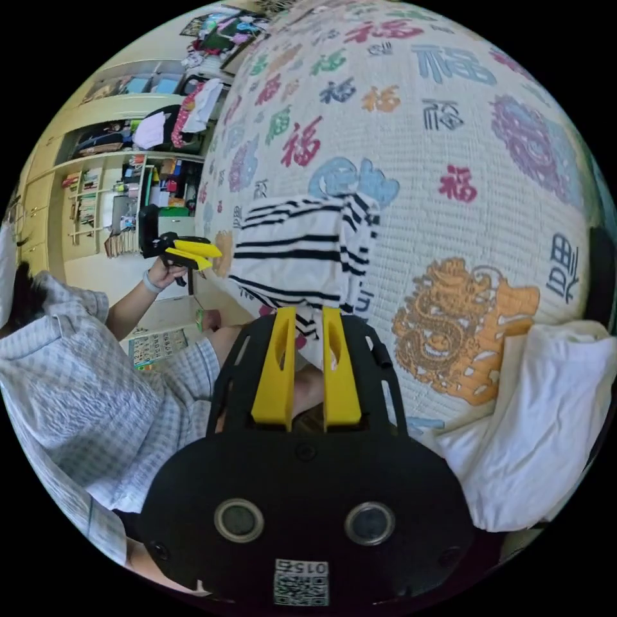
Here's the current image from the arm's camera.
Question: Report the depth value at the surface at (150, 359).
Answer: 106.7 cm

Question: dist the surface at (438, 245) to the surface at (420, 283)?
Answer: 4.1 cm

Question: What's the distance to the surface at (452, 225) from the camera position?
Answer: 12.3 cm

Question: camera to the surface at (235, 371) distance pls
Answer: 7.5 cm

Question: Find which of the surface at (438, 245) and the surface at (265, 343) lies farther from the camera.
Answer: The surface at (438, 245)

